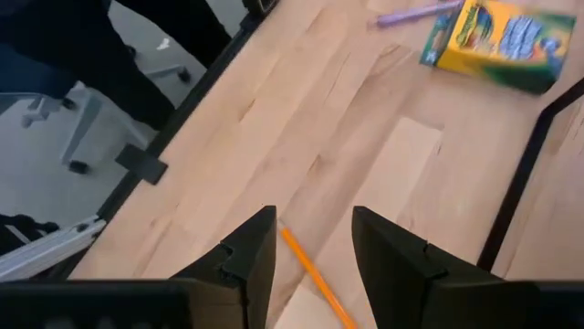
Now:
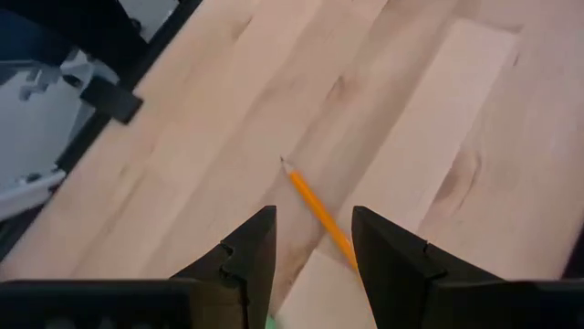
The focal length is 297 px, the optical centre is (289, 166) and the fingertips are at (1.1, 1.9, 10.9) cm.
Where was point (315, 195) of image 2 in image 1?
[299, 245]
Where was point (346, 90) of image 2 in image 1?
[322, 166]
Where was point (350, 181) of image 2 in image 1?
[324, 236]
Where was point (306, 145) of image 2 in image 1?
[293, 208]
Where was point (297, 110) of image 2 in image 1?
[286, 180]
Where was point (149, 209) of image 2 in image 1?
[174, 254]
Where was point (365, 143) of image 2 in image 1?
[335, 208]
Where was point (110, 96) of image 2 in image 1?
[141, 160]
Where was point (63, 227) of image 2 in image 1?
[106, 266]
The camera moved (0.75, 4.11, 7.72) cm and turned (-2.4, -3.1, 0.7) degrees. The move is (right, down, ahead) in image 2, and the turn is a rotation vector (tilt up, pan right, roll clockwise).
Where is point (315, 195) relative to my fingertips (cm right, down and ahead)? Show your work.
Match in image 1: (299, 245)
Lens distortion: small
Without the rotation = (299, 245) rotated by (2.4, 3.1, -0.7) degrees = (316, 232)
Shift in y = 232 - 195 = 37 px
Pixels from centre = 232 - 166 = 66 px
Depth = (focal length * move down - pixels from centre * move ahead) / shift = (297 * 4.11 - 66 * 7.72) / 37 = (1220.67 - 509.52) / 37 = 711.15 / 37 = 19.2 cm
Right of the camera = (x - centre x) * depth / focal length = (315 - 289) * 19.2 / 297 = 1.7 cm
Down from the camera = (y - centre y) * depth / focal length = (195 - 166) * 19.2 / 297 = 1.9 cm
Offset = (right, down, depth) - fingertips = (1.7, 1.9, 19.2) - (1.1, 1.9, 10.9) = (0.6, 0.0, 8.3) cm
Between the fingers? no
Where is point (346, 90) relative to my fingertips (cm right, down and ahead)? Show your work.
Match in image 1: (322, 166)
Lens distortion: small
Without the rotation = (322, 166) rotated by (2.4, 3.1, -0.7) degrees = (338, 153)
Shift in y = 153 - 90 = 63 px
Pixels from centre = 153 - 166 = -13 px
Depth = (focal length * move down - pixels from centre * move ahead) / shift = (297 * 4.11 - (-13) * 7.72) / 63 = (1220.67 - (-100.36)) / 63 = 1321.03 / 63 = 21.0 cm
Right of the camera = (x - centre x) * depth / focal length = (346 - 289) * 21.0 / 297 = 4.0 cm
Down from the camera = (y - centre y) * depth / focal length = (90 - 166) * 21.0 / 297 = -5.4 cm
Offset = (right, down, depth) - fingertips = (4.0, -5.4, 21.0) - (1.1, 1.9, 10.9) = (2.9, -7.3, 10.1) cm
Between the fingers? no
